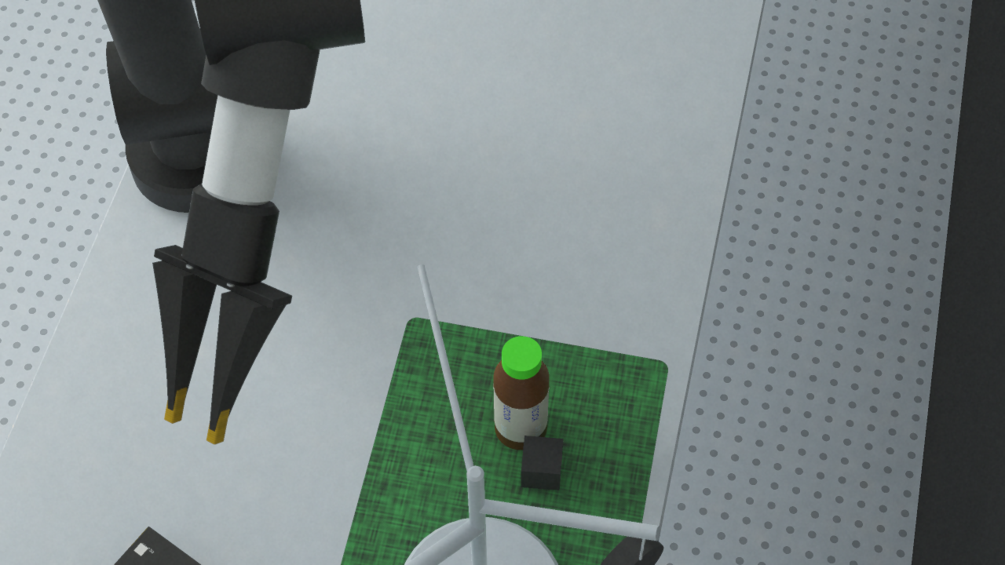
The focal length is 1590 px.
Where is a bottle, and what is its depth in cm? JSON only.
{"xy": [520, 392], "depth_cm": 120.2}
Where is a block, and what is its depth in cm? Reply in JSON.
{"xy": [542, 462], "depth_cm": 124.1}
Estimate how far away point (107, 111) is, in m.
2.221
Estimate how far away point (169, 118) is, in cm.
130.6
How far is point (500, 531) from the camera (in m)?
1.229
